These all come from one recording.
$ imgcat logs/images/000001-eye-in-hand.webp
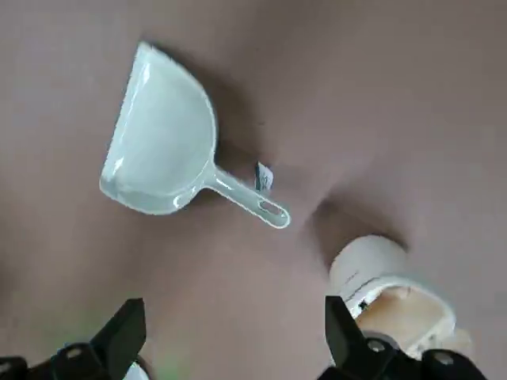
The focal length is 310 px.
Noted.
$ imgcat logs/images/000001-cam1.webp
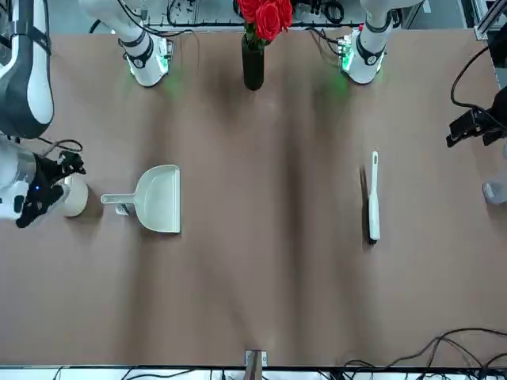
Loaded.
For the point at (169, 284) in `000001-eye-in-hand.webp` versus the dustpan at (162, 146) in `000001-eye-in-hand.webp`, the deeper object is the point at (169, 284) in `000001-eye-in-hand.webp`.
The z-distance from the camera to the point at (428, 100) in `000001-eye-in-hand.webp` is 0.413 metres.
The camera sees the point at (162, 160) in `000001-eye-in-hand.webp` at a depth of 0.481 metres.
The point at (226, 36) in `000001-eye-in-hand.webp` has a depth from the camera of 0.414 metres.
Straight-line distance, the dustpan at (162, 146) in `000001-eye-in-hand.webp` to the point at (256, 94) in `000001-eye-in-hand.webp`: 0.166 metres.
